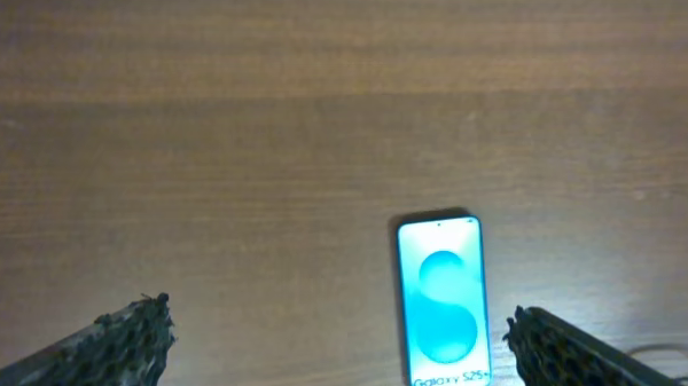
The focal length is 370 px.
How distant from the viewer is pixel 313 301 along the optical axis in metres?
0.322

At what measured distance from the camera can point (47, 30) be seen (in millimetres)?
293

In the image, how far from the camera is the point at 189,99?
0.305m

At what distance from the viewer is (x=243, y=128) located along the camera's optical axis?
31.1 cm

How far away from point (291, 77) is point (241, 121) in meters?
0.056

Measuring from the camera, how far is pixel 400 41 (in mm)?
320

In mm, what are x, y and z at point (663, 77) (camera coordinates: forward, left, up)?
(346, -303, 110)

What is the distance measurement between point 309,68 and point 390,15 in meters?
0.084

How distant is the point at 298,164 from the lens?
0.316 m

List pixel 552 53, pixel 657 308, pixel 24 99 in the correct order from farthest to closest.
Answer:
pixel 657 308 → pixel 552 53 → pixel 24 99

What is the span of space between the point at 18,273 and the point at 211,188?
166mm

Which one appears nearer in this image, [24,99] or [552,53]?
[24,99]

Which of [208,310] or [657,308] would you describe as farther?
[657,308]

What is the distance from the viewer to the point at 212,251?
12.31 inches

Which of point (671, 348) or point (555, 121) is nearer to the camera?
point (555, 121)

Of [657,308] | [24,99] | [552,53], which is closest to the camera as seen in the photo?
[24,99]

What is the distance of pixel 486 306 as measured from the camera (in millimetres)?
329

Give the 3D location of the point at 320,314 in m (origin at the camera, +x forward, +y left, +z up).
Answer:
(0.323, 0.020, -0.105)

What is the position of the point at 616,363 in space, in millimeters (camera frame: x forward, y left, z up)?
(67, -50, -31)

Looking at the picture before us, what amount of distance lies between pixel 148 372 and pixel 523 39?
1.203 ft

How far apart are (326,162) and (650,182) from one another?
1.018ft

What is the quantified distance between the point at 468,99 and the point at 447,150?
4.9cm

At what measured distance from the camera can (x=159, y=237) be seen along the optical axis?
30.8 centimetres
